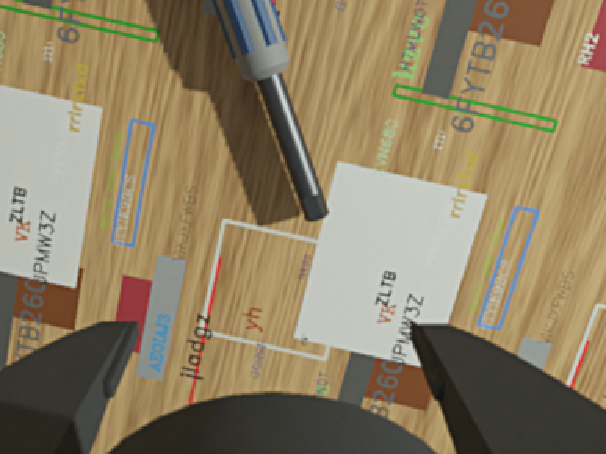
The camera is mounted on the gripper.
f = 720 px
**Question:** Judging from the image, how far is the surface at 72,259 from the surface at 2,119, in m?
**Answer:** Best guess: 0.062 m.

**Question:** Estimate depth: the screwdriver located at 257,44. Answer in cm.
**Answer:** I'd estimate 25.0 cm.

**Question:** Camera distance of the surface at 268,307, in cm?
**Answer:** It's about 29.7 cm away.

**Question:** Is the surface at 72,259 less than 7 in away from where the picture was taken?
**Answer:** nope

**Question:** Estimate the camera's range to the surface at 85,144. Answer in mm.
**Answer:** 280 mm from the camera.

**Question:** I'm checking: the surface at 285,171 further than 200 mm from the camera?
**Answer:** yep

